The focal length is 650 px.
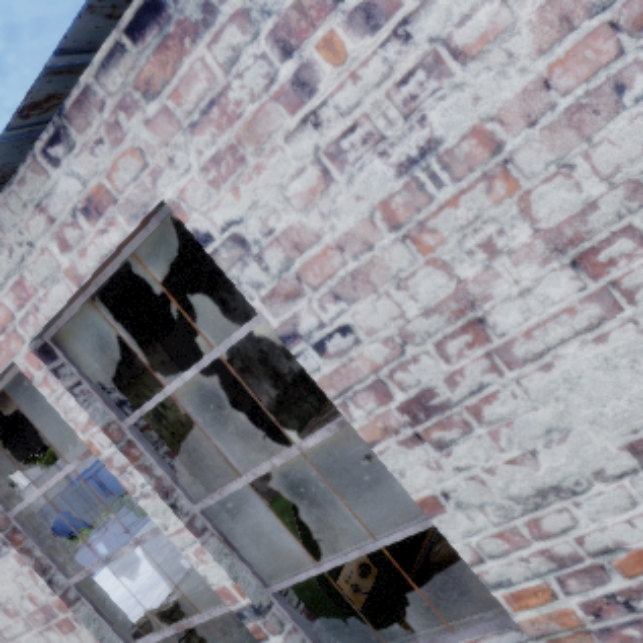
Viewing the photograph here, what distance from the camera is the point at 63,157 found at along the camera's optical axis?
366 cm

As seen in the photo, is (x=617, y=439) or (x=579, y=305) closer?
(x=579, y=305)

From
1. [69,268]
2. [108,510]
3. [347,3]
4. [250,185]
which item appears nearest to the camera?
[347,3]

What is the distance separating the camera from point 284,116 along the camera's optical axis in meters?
2.94

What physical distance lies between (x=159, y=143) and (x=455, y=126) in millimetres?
1554

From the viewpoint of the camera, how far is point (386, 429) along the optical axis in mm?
3513

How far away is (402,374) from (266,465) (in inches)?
53.3

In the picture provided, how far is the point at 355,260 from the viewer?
3.12 meters

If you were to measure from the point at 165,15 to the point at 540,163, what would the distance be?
185 cm

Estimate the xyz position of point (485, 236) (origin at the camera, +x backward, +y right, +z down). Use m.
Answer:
(-2.77, 0.73, -0.38)

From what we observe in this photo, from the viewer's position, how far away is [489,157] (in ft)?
8.52

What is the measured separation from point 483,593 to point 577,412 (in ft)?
12.8

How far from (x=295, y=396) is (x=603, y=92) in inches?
649

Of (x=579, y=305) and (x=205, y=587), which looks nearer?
(x=579, y=305)

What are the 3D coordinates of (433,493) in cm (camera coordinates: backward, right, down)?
(-357, 62, 92)

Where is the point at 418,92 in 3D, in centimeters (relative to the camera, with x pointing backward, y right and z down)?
(-261, 41, -96)

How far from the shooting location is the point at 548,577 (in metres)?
3.48

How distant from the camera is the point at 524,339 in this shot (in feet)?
9.55

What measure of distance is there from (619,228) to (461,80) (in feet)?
2.88

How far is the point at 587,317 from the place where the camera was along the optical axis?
107 inches

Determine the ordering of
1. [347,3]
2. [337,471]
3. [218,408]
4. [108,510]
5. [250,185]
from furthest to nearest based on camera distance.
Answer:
[108,510] → [218,408] → [337,471] → [250,185] → [347,3]

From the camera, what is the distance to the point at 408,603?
231 inches
